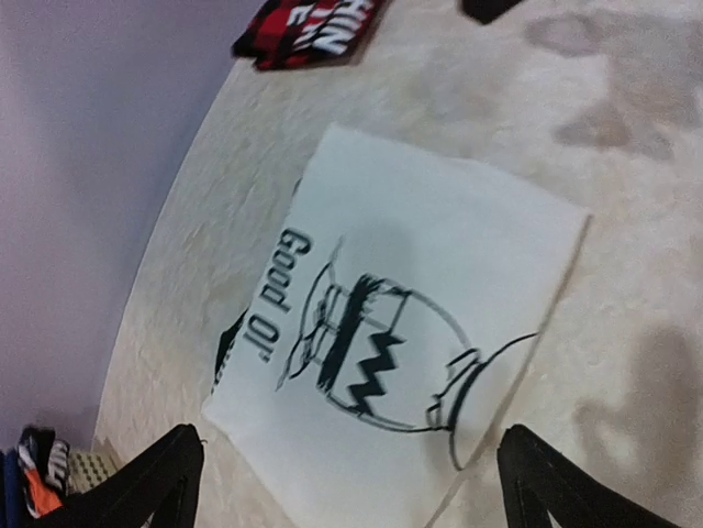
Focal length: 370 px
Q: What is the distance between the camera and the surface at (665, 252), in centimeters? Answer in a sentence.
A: Measured from the camera, the surface at (665, 252) is 16.7 centimeters away.
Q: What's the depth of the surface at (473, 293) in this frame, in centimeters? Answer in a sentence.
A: The depth of the surface at (473, 293) is 19.4 centimeters.
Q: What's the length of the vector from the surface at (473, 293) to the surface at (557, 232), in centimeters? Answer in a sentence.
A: The distance separating the surface at (473, 293) and the surface at (557, 232) is roughly 6.3 centimeters.
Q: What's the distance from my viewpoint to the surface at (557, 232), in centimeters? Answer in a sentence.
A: The surface at (557, 232) appears at a camera distance of 19.3 centimeters.
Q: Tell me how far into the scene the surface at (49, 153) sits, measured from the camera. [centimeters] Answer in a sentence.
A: Seen from the camera, the surface at (49, 153) lies at a depth of 36.3 centimeters.
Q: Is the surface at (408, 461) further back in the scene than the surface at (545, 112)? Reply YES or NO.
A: NO
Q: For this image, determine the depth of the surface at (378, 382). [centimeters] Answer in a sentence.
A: The distance from the camera to the surface at (378, 382) is 20.5 centimeters.
